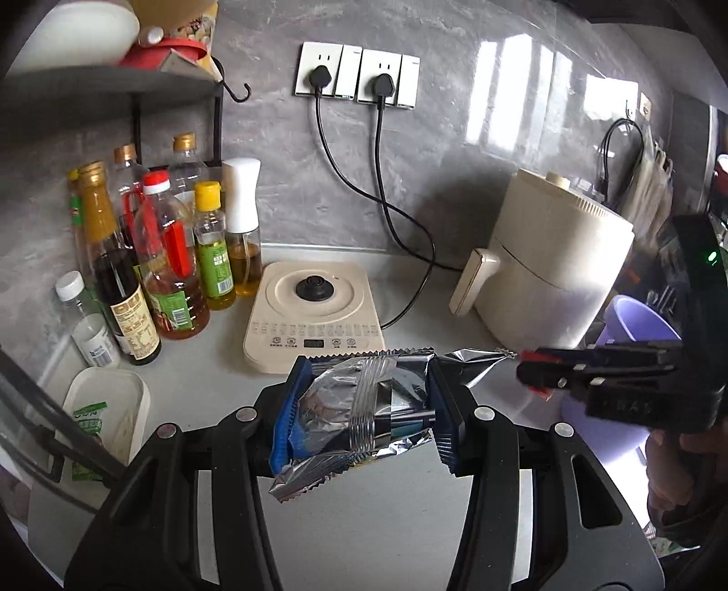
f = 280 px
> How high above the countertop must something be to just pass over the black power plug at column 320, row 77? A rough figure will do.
0.34m
